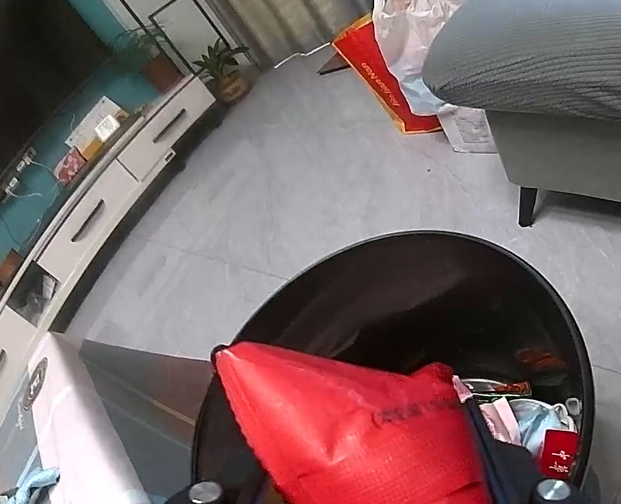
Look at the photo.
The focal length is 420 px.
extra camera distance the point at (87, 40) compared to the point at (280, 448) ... 176.1 cm.
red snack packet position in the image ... (362, 442)
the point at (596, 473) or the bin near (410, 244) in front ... The bin near (410, 244).
